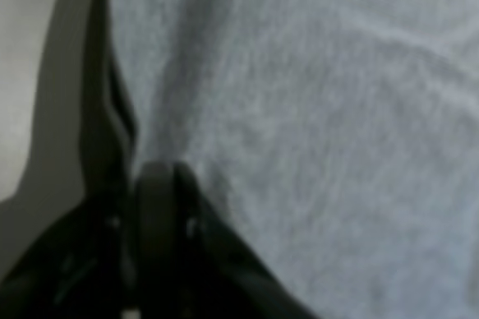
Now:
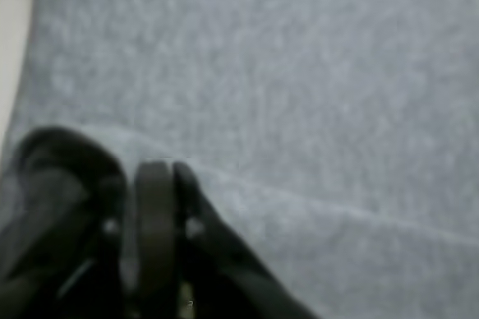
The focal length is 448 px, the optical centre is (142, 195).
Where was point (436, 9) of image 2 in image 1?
out of view
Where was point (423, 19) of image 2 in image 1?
out of view
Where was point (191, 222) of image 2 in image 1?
on the gripper
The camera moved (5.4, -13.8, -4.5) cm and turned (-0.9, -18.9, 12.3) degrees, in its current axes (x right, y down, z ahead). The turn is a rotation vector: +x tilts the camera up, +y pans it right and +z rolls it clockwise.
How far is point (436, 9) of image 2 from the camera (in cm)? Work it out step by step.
Same point in image 1: out of view, so can't triangulate
Estimated depth ≈ 22.4 cm
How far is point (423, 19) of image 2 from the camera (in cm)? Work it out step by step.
Same point in image 1: out of view, so can't triangulate
Estimated depth ≈ 22.2 cm
